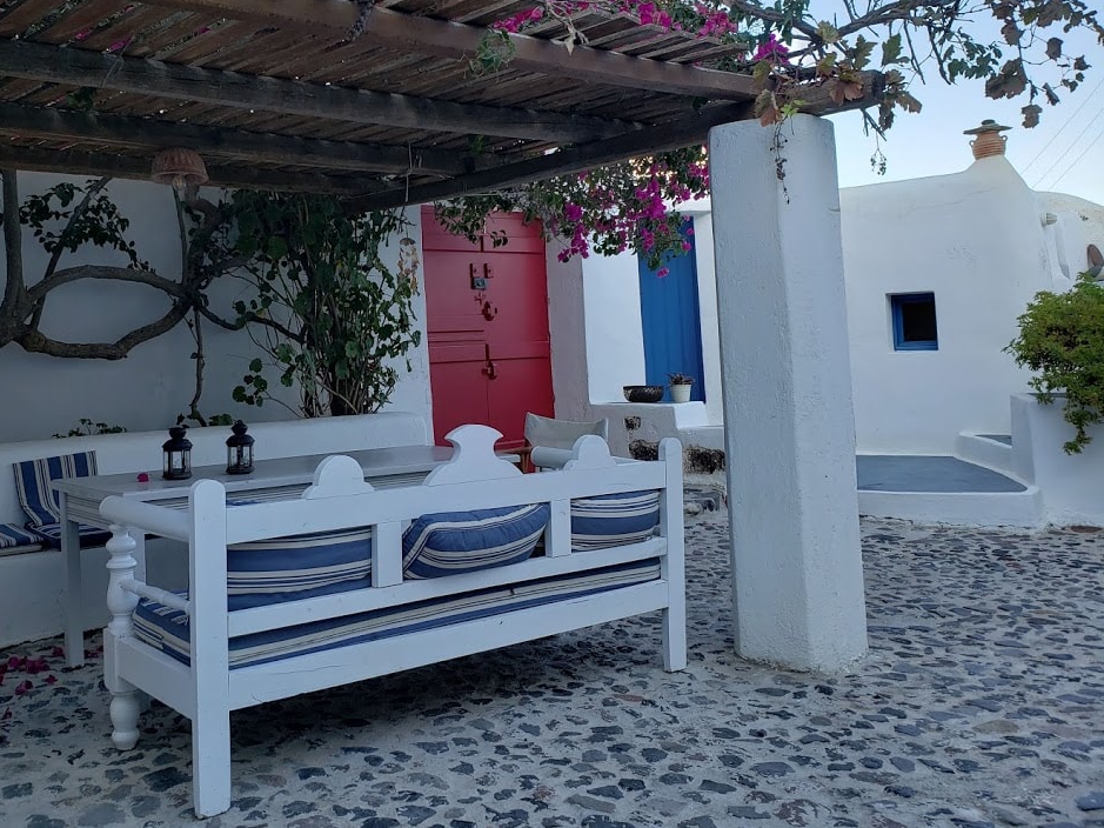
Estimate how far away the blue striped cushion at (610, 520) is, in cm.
408.2
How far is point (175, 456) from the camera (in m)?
4.492
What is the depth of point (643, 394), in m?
8.930
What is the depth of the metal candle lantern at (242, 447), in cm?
461.7
